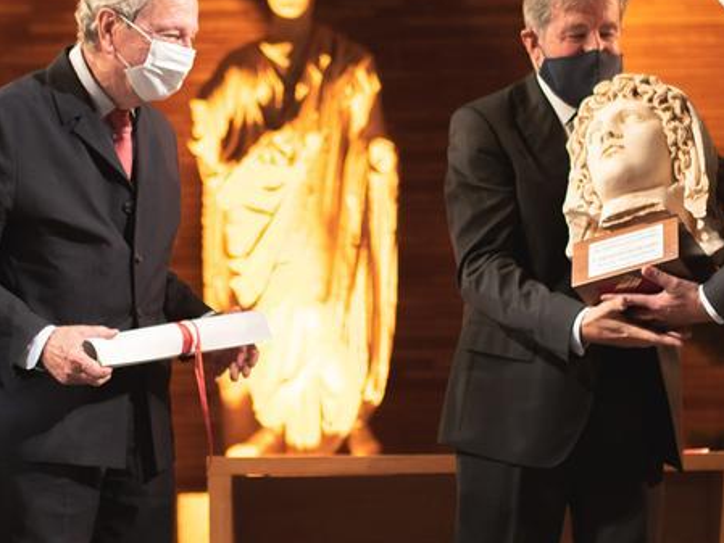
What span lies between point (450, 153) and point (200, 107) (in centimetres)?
335

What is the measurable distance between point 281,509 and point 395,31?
3.09 meters

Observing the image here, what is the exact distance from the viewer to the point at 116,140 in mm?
3117

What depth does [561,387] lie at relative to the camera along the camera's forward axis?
118 inches

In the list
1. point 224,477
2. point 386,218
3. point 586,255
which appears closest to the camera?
point 586,255

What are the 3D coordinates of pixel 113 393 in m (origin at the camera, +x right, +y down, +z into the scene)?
(-0.41, 0.20, 3.00)

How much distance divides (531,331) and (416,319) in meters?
3.68

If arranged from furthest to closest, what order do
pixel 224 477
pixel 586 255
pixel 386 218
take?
pixel 386 218, pixel 224 477, pixel 586 255

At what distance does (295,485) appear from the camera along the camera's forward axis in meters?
3.98

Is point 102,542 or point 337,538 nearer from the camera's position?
point 102,542

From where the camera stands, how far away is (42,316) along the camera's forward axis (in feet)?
9.73

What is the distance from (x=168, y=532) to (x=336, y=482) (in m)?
0.96

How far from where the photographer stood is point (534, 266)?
10.2 ft

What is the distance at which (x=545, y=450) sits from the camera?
300cm

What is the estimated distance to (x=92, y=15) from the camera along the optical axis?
3065mm

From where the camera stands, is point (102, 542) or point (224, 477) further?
point (224, 477)

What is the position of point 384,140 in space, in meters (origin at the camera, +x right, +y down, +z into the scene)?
(0.08, -0.46, 6.43)

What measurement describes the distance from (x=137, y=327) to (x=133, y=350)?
8.3 inches

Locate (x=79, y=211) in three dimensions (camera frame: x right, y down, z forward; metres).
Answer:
(-0.47, -0.10, 3.01)

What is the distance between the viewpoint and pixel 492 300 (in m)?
3.03

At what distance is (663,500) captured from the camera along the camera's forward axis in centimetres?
393

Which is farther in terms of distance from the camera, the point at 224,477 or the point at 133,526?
the point at 224,477

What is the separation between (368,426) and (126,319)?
3387 millimetres
